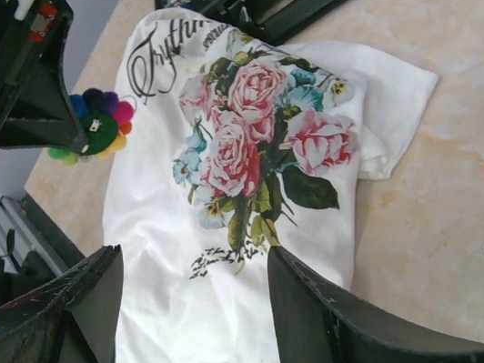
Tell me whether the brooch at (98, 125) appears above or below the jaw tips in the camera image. above
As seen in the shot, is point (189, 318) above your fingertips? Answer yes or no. no
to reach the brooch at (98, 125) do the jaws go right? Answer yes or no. no
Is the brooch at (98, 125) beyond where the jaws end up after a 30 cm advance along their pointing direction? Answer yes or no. no
